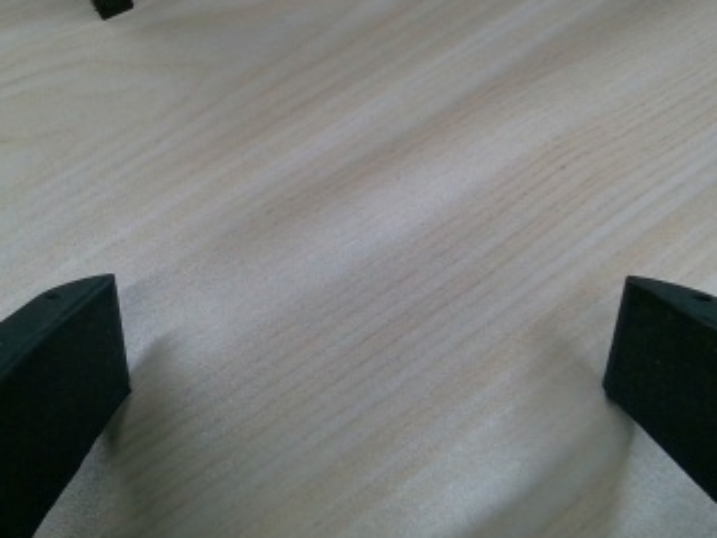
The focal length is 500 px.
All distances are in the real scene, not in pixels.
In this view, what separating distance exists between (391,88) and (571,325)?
9.3 centimetres

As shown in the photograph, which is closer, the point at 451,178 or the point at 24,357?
the point at 24,357

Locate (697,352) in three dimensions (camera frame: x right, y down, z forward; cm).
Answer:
(5.2, 1.3, 8.0)

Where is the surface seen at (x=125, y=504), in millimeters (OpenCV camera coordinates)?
(-53, 54, 110)

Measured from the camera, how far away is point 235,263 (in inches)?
5.38

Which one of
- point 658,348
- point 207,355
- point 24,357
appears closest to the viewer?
point 24,357

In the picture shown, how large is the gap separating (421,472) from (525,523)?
0.083 ft

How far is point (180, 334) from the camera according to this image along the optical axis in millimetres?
127

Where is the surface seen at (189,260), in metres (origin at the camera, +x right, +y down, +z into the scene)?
(-0.047, -0.002, 0.136)

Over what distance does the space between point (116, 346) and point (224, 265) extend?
5.1cm

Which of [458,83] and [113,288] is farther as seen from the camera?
[458,83]

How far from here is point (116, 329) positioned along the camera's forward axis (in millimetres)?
88

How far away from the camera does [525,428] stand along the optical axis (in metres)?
0.12

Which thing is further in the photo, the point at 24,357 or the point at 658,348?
the point at 658,348

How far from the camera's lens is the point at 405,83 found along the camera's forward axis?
0.555ft

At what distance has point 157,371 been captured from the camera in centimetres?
11.4

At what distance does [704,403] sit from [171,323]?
11.2 cm

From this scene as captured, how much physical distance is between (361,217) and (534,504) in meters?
0.09

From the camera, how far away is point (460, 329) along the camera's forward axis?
133 mm

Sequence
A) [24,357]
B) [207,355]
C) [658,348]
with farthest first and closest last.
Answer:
[207,355] > [658,348] > [24,357]

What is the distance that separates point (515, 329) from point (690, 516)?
51mm

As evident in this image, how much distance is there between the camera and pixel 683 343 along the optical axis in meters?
0.08

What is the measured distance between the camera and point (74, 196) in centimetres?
14.3
